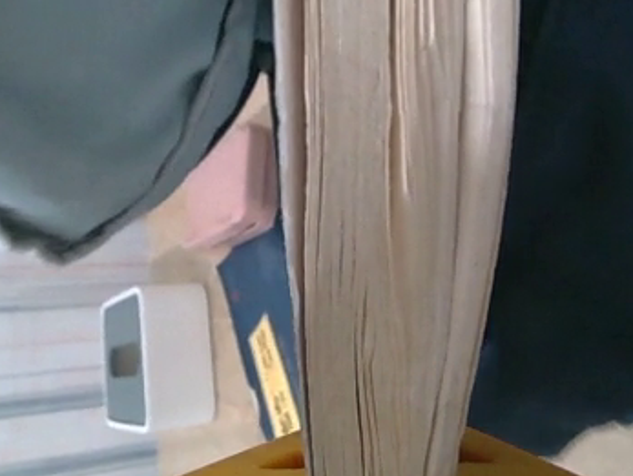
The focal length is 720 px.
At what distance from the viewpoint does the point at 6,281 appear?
805 millimetres

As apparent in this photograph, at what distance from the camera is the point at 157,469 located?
853 mm

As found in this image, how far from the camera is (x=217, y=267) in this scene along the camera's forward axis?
0.587 meters

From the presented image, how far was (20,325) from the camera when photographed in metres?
0.807

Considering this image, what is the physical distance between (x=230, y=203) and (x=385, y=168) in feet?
1.420

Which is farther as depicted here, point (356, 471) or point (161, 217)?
point (161, 217)

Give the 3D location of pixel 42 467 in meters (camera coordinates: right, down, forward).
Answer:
(-0.291, 0.245, 0.804)

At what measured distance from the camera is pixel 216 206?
0.509m

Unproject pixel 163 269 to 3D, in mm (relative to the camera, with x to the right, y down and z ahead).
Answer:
(-166, 33, 804)

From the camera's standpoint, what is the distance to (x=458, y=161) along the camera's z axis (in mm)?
56

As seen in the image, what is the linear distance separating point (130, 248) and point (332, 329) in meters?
0.837

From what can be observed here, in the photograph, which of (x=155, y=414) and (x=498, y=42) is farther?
(x=155, y=414)

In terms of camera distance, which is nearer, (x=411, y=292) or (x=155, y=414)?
(x=411, y=292)

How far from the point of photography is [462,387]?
59 mm

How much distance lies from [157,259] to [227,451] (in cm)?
26.5

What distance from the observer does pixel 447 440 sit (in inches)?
2.34

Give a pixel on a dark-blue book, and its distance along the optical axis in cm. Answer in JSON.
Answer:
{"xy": [387, 126], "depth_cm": 5.4}
